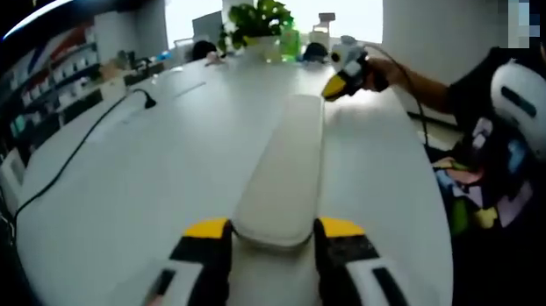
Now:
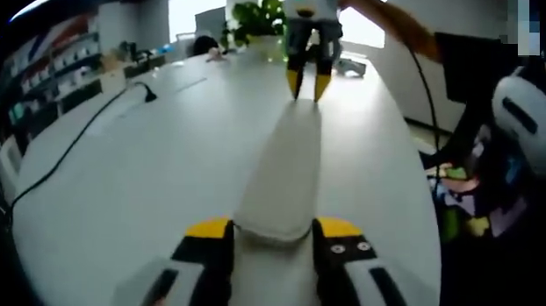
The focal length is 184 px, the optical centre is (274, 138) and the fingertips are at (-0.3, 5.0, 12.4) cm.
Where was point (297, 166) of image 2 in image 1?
[298, 164]
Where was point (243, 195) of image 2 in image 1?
[242, 194]
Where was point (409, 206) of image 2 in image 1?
[416, 202]
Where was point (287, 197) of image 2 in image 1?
[287, 196]
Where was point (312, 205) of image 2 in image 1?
[313, 205]
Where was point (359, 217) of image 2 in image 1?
[364, 215]
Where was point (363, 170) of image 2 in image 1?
[367, 167]
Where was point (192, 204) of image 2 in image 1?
[191, 205]
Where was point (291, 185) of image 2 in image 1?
[292, 184]
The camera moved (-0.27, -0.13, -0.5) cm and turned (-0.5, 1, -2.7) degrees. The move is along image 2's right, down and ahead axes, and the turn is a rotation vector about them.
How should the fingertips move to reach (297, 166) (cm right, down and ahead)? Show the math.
Same point in image 1: (298, 164)
Lens distortion: small
Without the rotation = (298, 164) rotated by (0.5, -1, 2.7) degrees = (294, 163)
Parallax in x = 294 − 297 = -3 px, too small to triangulate
Depth by eye ≈ 16.4 cm
Right of the camera = (x − centre x) × depth / focal length = (297 − 274) × 16.4 / 184 = 2.0 cm
Down from the camera = (y − centre y) × depth / focal length = (166 − 138) × 16.4 / 184 = 2.5 cm
Offset = (right, down, depth) − fingertips = (2.0, 2.5, 16.4) − (-0.3, 5.0, 12.4) = (2.3, -2.5, 4.0) cm
Between the fingers? no
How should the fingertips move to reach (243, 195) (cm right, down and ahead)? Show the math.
Same point in image 1: (242, 194)
Lens distortion: small
Without the rotation = (242, 194) rotated by (0.5, -1, 2.7) degrees = (236, 191)
Parallax in x = 236 − 243 = -7 px, too small to triangulate
Depth by eye ≈ 13.3 cm
Right of the camera ≈ -2.3 cm
Down from the camera ≈ 4.4 cm
Offset = (right, down, depth) − fingertips = (-2.3, 4.4, 13.3) − (-0.3, 5.0, 12.4) = (-2.0, -0.6, 0.9) cm
Between the fingers? maybe
